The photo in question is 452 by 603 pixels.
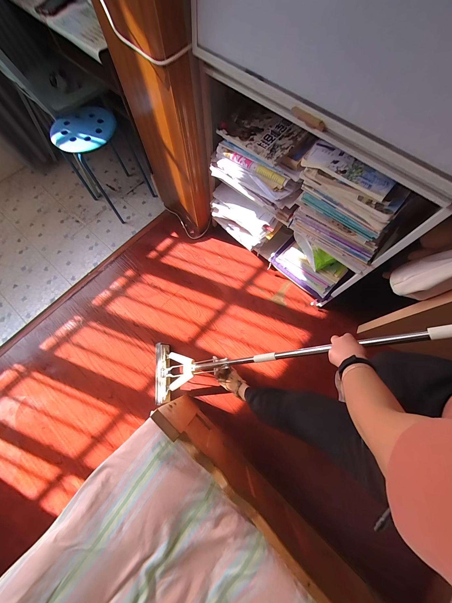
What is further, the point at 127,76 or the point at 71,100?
the point at 71,100

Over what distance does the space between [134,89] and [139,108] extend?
2.73 inches

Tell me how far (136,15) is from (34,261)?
54.60 inches

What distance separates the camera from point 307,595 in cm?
50.9

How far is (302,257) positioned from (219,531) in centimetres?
102.7

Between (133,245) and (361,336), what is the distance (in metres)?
1.45

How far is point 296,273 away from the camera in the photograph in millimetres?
1111

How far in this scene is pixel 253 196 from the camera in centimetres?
86.9

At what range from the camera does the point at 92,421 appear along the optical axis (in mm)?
1078

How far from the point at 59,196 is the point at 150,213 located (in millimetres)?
731

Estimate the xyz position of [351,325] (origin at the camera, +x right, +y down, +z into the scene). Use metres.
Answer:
(0.687, 0.133, 1.201)

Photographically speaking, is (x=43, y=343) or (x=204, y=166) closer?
(x=204, y=166)

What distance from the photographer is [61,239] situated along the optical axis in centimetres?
147.4

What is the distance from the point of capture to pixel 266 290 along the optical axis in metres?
1.29

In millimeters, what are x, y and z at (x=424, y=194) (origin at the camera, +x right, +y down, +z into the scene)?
(461, -249, 510)

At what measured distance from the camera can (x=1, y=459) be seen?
3.408ft

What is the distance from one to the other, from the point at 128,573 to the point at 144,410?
1.912ft

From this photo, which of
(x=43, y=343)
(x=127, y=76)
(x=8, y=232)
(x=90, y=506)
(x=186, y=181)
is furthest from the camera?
(x=8, y=232)

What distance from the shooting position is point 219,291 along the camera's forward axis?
1281 mm

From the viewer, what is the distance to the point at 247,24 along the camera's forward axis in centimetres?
39.4

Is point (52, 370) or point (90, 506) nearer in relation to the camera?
point (90, 506)

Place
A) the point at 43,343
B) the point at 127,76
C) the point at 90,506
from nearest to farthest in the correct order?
the point at 90,506, the point at 127,76, the point at 43,343

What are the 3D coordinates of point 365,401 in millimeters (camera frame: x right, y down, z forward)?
(198, 142, 313)
